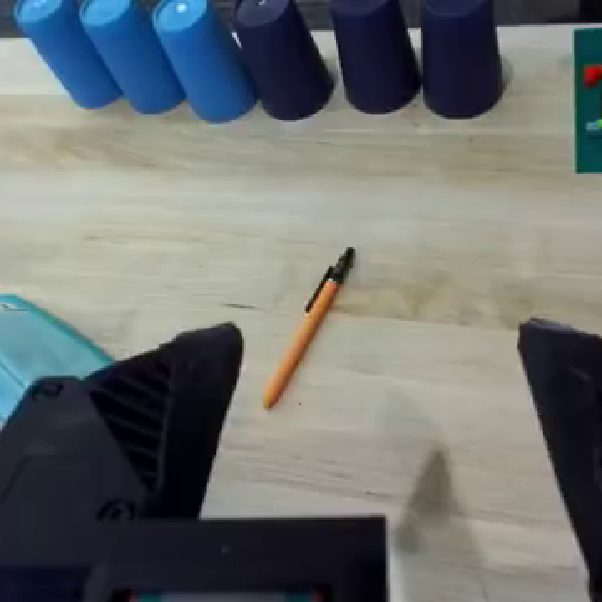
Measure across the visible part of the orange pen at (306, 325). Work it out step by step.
Actual size ≈ 14.3 cm
Edge pixels: (264, 405), (349, 248)
Size in the image = √((349 − 264)² + (405 − 248)²) = 179 px
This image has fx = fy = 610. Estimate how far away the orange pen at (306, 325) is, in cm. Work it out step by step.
Distance = focal length × actual size ÷ size in the image = 610 × 14.3 ÷ 179 = 48.7 cm
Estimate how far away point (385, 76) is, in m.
0.540
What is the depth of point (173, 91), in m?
0.616
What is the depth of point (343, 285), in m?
0.501
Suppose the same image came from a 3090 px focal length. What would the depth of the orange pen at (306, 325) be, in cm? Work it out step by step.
Distance = focal length × actual size ÷ size in the image = 3090 × 14.3 ÷ 179 = 246.9 cm
